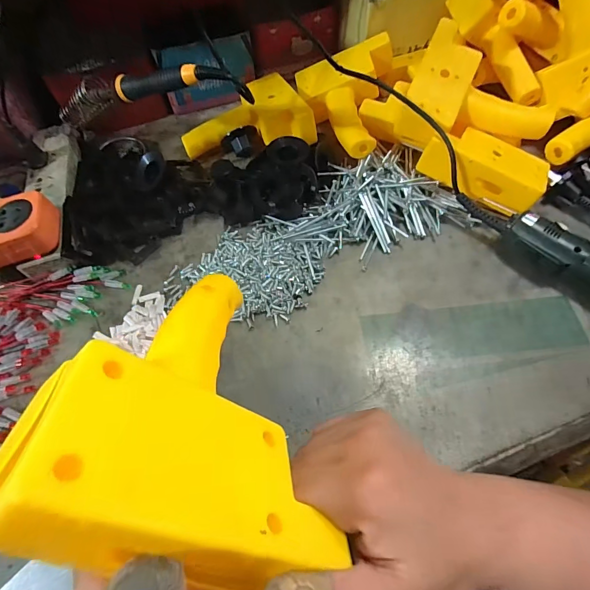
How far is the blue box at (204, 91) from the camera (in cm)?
49.1
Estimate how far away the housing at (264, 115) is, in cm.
46.2
